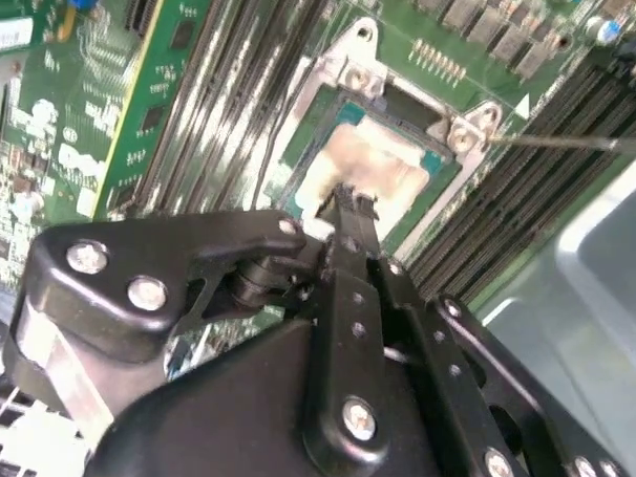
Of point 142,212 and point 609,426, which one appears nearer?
point 609,426

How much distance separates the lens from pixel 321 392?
2.50 inches

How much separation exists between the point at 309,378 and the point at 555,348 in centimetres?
13.5

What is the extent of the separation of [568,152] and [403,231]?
0.234 feet

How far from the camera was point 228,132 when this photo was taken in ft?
0.53

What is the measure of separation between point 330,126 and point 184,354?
0.15 m

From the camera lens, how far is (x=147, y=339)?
0.07m

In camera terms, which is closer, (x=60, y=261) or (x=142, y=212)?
(x=60, y=261)

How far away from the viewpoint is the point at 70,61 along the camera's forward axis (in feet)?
0.49

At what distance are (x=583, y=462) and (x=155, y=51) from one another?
14.6 cm

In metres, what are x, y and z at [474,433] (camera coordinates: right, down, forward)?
(0.027, 0.033, 0.070)

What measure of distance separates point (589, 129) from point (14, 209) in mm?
241

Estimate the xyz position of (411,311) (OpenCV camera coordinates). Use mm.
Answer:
(23, 18, 101)

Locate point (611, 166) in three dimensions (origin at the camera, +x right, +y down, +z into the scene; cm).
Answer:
(11.8, -2.9, 16.7)

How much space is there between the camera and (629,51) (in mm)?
130

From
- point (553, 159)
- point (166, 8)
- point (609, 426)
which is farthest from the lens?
point (553, 159)

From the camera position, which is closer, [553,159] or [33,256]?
[33,256]

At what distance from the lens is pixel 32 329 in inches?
2.70

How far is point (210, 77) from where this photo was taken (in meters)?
0.15

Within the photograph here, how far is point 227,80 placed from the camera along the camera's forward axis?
0.15 m

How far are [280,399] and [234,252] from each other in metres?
0.04

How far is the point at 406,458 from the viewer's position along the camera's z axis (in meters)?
0.07

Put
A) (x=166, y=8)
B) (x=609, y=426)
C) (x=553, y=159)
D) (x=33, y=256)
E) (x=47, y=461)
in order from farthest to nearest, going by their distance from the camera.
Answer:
1. (x=47, y=461)
2. (x=553, y=159)
3. (x=609, y=426)
4. (x=166, y=8)
5. (x=33, y=256)
